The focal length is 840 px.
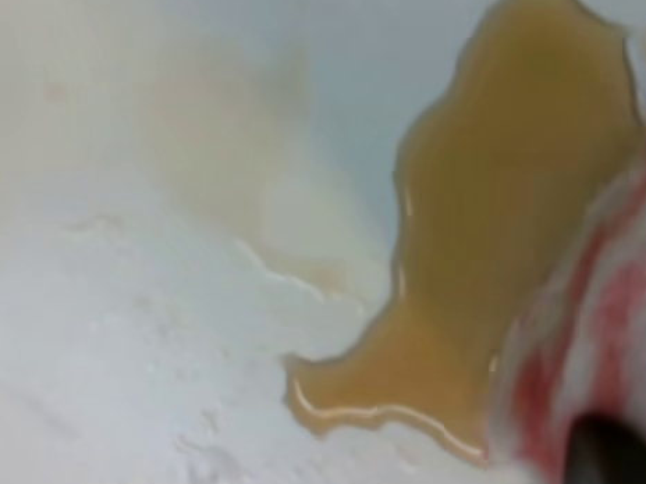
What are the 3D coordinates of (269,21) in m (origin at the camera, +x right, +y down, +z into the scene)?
(-0.010, -0.041, 0.160)

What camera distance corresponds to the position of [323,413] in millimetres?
171

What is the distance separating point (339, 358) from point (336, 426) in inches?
0.57

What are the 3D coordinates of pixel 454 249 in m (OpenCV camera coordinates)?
(0.024, 0.001, 0.157)

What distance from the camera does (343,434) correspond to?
0.171 metres

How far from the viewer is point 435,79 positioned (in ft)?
0.498

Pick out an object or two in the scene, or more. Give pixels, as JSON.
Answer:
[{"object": "stain", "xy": [506, 210]}]

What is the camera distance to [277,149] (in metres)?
0.164

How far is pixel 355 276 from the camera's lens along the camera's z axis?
164 mm

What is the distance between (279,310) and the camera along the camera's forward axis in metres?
0.171

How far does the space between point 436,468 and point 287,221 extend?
0.056 meters

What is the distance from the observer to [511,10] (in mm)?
145

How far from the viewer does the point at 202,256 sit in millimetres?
174

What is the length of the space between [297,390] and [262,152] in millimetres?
49
